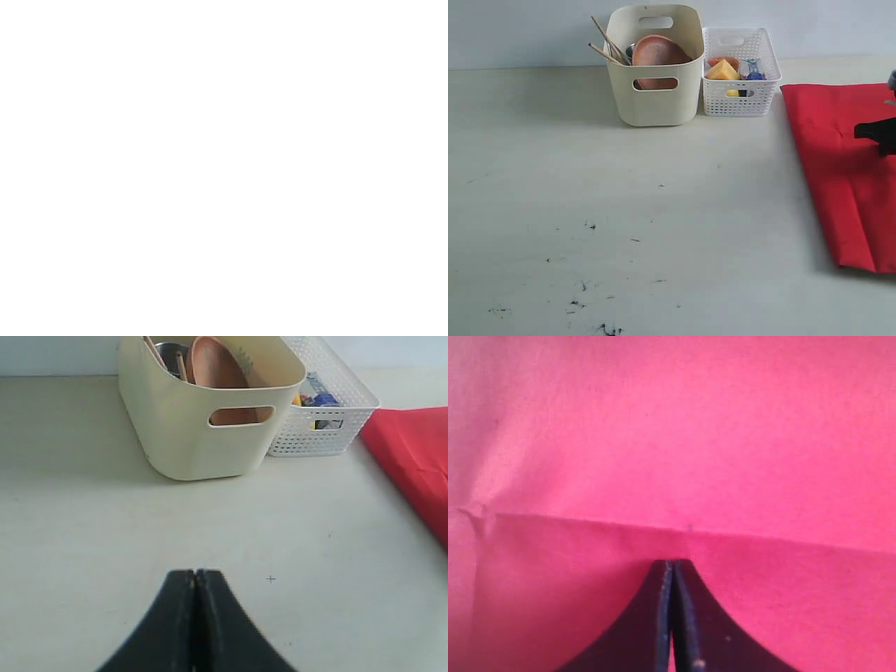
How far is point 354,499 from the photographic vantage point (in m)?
0.62

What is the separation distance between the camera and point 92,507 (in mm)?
504

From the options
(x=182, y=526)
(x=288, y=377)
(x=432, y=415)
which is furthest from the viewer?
(x=432, y=415)

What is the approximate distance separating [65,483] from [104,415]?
0.457 feet

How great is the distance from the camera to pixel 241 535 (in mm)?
530

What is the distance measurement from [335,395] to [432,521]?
226 mm

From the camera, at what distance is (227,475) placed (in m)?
0.59

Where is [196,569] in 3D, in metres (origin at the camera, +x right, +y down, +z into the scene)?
(-0.028, 0.066, 0.482)

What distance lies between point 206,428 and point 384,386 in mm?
490

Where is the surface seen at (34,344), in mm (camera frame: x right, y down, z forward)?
(-250, -211, 603)

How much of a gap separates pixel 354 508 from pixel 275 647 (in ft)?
0.78

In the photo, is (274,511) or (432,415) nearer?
(274,511)

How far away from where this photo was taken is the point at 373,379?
0.87 meters

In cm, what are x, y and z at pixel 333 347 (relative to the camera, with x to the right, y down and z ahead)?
(19.0, -27.1, 82.2)

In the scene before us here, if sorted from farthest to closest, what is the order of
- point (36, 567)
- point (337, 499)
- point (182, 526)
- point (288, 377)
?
point (337, 499), point (288, 377), point (182, 526), point (36, 567)

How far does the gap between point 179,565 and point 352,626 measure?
0.18 meters

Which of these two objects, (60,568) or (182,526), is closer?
(60,568)

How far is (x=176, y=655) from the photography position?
0.259 feet

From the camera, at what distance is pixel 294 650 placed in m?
0.45

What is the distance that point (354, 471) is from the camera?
0.66 m

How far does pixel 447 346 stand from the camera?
0.94 m

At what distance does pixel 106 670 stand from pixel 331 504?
1.815 feet

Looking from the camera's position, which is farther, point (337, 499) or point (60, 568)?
point (337, 499)
